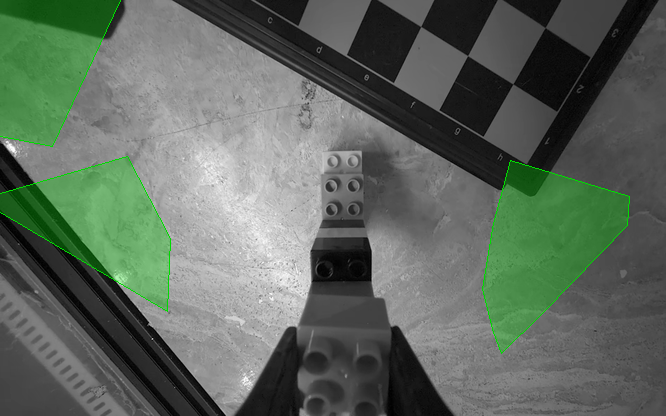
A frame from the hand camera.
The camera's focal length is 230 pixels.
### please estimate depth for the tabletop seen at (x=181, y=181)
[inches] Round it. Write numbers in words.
Nine inches

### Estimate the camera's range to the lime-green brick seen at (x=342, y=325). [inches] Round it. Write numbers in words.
Three inches

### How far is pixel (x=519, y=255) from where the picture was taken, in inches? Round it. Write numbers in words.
Ten inches

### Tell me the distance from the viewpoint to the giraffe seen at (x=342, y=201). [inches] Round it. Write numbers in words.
Six inches

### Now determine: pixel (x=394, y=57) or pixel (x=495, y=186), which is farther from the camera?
Pixel (x=495, y=186)

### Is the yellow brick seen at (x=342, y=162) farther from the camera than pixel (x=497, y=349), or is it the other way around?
Pixel (x=497, y=349)

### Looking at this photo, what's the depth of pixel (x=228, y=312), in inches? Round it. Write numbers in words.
Ten inches

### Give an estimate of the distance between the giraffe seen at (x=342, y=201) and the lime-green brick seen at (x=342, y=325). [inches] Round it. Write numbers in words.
Three inches

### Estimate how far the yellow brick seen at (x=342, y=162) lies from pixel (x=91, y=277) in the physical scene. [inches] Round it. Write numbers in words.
Twelve inches

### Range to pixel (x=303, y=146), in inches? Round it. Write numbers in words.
Nine inches

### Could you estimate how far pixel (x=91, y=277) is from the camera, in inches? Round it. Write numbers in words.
Ten inches

